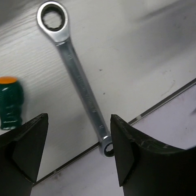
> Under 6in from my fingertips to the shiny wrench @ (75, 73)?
Yep.
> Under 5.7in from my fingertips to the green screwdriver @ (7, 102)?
Yep.
